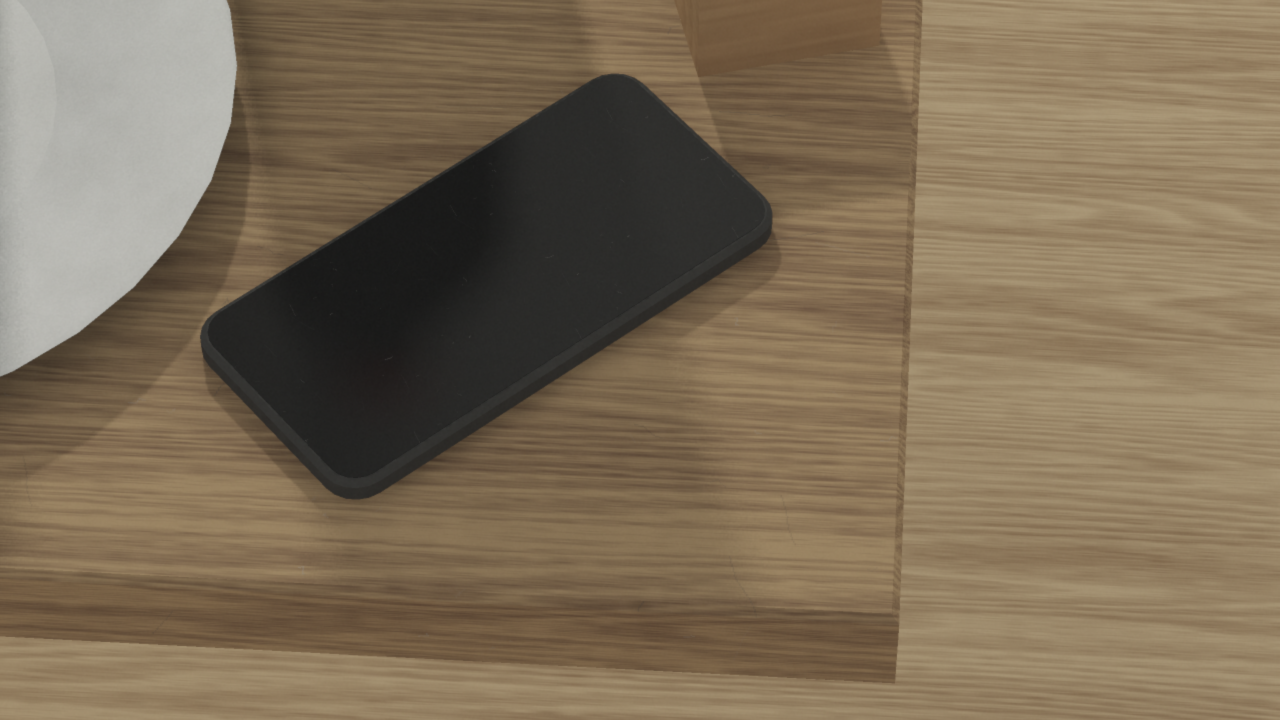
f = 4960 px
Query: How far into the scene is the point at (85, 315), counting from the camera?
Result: 127 cm
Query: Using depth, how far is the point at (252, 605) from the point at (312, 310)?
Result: 8 cm
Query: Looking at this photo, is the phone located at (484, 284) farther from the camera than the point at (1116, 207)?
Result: No
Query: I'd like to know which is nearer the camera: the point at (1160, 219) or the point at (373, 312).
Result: The point at (373, 312)
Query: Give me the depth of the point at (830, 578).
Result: 124 cm
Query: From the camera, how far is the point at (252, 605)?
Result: 124 cm
